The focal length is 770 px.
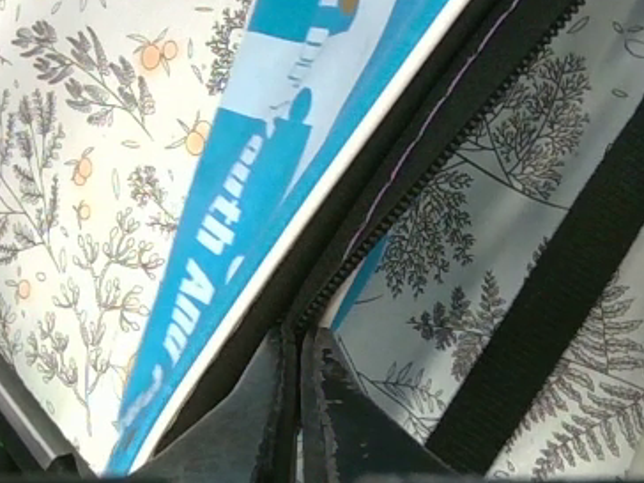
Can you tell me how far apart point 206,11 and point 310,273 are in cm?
20.7

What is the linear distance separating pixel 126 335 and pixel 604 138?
0.686 feet

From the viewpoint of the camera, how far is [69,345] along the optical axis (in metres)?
0.35

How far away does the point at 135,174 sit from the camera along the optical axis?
1.089 ft

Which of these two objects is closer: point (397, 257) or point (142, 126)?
point (397, 257)

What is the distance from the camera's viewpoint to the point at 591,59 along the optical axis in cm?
23.7

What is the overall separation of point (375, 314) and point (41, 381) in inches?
7.05

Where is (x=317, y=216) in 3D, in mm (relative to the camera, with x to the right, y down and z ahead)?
(-1, -4, 138)

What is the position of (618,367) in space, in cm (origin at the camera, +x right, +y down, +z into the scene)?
(8.8, 3.7, 22.9)

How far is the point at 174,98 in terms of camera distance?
323 millimetres

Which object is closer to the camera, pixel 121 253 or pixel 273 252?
pixel 273 252

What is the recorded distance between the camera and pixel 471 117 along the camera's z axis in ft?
0.44

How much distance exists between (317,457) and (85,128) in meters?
0.30

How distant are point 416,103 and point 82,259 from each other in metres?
0.25

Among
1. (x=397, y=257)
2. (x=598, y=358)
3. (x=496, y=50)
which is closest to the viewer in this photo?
(x=496, y=50)

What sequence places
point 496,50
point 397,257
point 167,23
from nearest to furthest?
point 496,50
point 397,257
point 167,23

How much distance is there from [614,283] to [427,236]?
0.06 meters

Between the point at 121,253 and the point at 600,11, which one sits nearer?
the point at 600,11

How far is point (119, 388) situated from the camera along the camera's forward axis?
1.086 ft

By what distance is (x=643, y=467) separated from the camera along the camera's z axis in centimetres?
20.7

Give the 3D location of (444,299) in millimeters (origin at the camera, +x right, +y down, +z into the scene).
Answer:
(41, 20, 257)

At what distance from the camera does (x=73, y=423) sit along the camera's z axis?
0.34 metres

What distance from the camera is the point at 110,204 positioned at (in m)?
0.34
